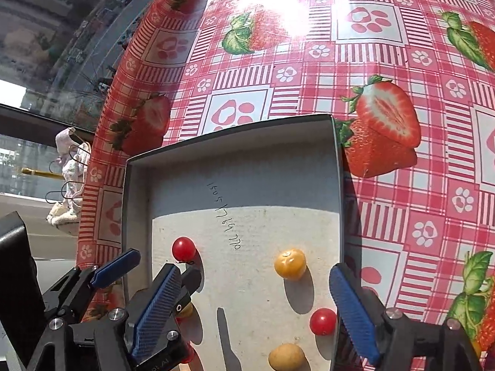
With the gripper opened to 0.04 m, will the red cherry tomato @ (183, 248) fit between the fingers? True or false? true
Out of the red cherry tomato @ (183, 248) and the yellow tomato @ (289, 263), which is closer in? the yellow tomato
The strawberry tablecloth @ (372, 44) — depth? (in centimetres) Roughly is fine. around 15 cm
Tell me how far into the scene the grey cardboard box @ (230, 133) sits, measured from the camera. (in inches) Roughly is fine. around 6 in
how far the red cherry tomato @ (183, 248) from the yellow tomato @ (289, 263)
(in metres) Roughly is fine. around 0.09 m
